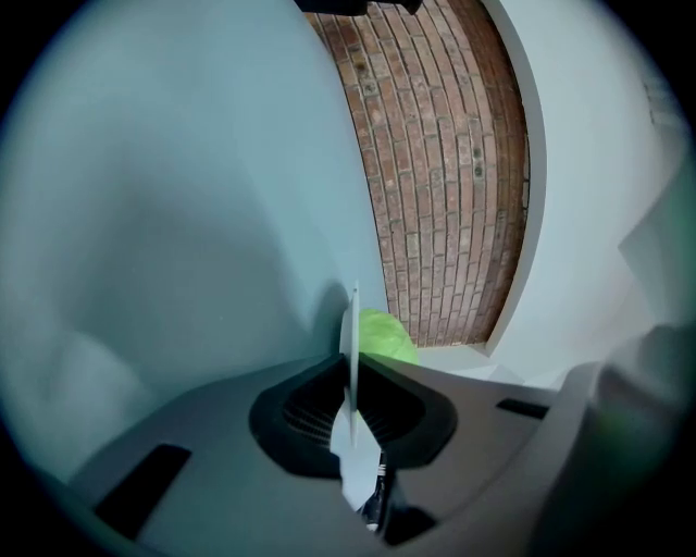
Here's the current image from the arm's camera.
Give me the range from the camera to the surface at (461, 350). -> 898 millimeters.
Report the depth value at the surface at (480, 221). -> 540 millimeters.
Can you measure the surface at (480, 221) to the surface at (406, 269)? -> 377 millimeters.
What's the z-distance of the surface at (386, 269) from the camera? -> 741 millimeters.
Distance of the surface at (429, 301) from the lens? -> 797 millimeters.
